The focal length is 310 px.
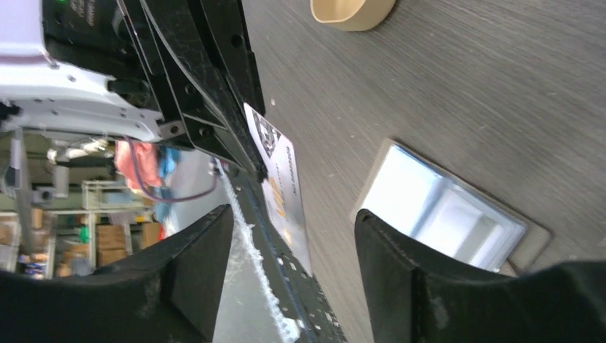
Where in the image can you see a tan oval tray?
(354, 11)

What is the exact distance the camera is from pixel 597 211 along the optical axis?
0.626ft

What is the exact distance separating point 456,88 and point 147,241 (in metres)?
4.055

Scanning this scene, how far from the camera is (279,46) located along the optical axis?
508 mm

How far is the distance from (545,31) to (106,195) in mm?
4800

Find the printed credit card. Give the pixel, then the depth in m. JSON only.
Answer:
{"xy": [282, 193], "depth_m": 0.155}

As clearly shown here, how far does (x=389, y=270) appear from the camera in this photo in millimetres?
93

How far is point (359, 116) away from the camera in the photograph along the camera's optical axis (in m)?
0.356

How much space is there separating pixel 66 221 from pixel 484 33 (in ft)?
15.989

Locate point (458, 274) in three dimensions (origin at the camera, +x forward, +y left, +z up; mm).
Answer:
(66, -34, -22)

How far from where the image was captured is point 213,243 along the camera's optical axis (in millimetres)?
116

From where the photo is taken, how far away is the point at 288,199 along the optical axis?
149 millimetres

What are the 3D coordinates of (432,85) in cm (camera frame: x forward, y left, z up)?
(28.3, -12.3, 8.3)

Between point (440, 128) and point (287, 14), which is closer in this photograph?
point (440, 128)

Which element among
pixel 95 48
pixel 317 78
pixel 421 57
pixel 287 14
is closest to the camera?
pixel 95 48

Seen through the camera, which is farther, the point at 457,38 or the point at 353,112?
the point at 353,112

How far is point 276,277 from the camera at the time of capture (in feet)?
1.581

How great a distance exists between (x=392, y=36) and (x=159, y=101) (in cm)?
24.5

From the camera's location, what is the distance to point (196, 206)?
79.5cm
